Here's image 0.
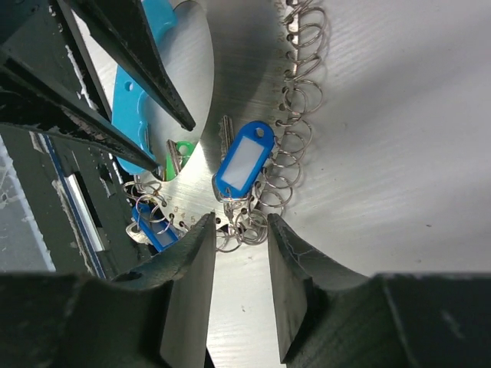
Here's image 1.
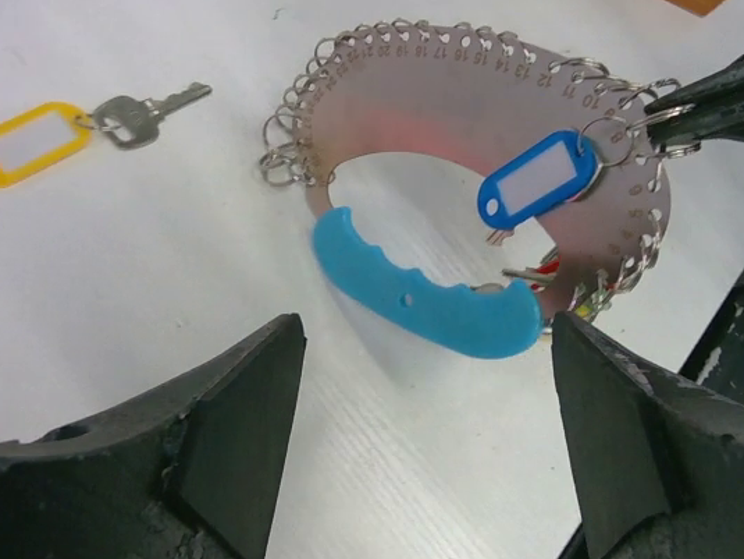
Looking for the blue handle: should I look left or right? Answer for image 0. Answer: left
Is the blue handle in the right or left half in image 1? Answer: right
